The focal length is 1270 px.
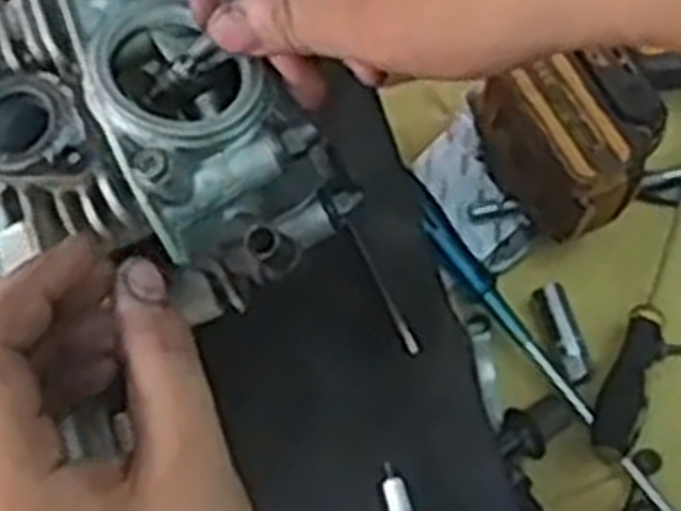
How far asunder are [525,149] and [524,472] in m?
0.191

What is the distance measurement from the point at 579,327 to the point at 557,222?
72 millimetres

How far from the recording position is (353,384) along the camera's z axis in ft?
2.068

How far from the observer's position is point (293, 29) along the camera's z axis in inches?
15.67

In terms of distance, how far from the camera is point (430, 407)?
0.624 meters

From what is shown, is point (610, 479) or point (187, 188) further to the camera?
point (610, 479)

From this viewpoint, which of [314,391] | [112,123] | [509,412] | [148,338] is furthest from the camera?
[509,412]

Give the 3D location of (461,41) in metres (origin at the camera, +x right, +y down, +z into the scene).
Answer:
(0.036, -0.063, 0.371)

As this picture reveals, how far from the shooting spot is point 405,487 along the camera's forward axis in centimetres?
58.2

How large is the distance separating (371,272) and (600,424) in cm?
20.8

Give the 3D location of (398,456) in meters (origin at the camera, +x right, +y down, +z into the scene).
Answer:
(0.028, 0.097, 0.611)

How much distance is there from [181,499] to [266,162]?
121 mm

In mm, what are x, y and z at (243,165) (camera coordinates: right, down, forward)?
(-32, -29, 420)

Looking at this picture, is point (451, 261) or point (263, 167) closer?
point (263, 167)

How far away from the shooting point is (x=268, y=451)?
24.51 inches

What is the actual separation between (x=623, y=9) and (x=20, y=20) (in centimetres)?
20.7

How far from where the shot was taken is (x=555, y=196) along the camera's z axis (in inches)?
29.71

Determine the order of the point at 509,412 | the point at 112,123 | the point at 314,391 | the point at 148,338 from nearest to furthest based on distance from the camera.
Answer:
the point at 148,338, the point at 112,123, the point at 314,391, the point at 509,412

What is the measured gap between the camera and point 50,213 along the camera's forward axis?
1.388 ft

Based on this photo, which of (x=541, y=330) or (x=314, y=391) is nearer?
(x=314, y=391)

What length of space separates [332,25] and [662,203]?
48.5 cm

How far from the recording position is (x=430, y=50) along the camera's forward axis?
372 millimetres

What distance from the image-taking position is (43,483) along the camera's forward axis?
1.107 feet
